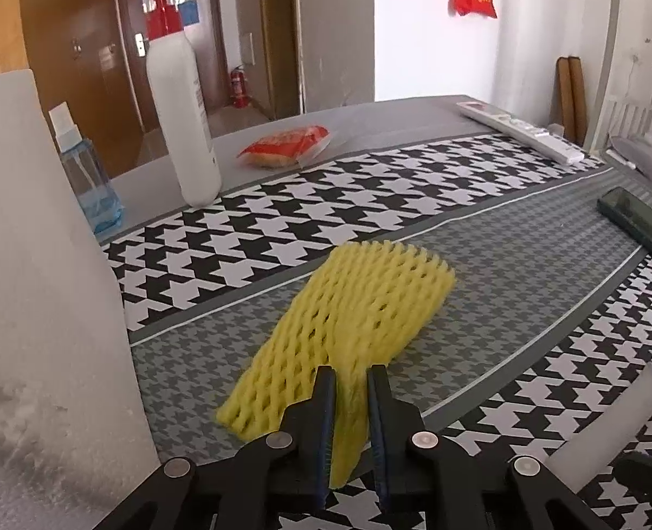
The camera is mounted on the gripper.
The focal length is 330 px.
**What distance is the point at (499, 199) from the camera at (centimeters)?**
24.5 cm

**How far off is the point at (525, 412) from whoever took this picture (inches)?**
4.7 in

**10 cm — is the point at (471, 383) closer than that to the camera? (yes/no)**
no

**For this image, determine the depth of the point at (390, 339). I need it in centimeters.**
13.2 cm

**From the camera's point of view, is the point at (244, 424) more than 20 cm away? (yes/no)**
no

